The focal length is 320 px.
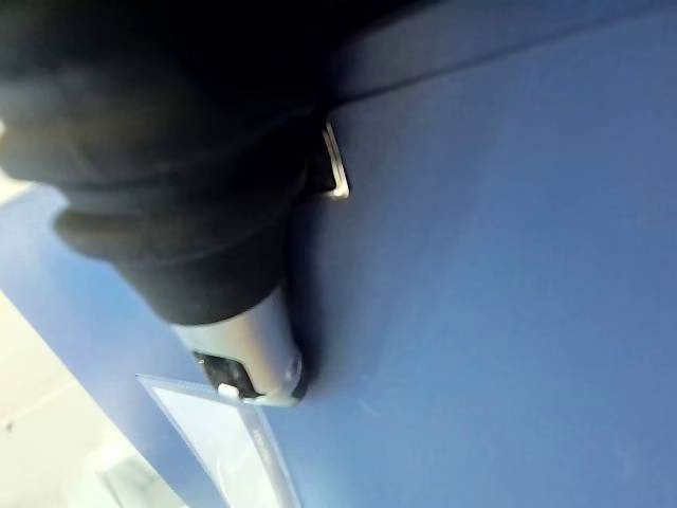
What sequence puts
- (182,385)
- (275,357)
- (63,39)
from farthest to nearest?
(182,385) > (275,357) > (63,39)

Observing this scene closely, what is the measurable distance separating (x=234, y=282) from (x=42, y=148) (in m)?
0.05

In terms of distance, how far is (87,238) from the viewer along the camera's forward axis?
0.284ft

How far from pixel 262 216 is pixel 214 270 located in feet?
0.07

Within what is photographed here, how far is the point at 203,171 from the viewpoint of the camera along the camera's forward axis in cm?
7.0

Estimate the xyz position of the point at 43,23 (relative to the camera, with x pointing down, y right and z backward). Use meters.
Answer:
(-0.039, -0.046, -0.050)

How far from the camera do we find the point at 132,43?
0.186ft

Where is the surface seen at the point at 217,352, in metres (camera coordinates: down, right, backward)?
(0.031, -0.040, -0.114)

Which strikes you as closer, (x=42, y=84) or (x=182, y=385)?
(x=42, y=84)

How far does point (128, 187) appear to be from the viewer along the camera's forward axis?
70mm

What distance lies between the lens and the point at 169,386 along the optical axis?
211mm

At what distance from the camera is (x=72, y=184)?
73 millimetres

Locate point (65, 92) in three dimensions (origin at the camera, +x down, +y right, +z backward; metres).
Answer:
(-0.031, -0.047, -0.056)

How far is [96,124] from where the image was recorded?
0.06 metres

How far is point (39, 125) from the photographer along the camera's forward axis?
64 millimetres

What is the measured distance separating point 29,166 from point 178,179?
0.04m

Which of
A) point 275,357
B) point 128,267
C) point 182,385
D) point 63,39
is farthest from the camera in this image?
point 182,385

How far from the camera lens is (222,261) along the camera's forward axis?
0.09m

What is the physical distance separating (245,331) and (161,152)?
0.06m

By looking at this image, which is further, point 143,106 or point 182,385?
point 182,385

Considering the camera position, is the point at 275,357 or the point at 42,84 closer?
the point at 42,84

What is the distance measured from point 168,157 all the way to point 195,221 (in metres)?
0.02
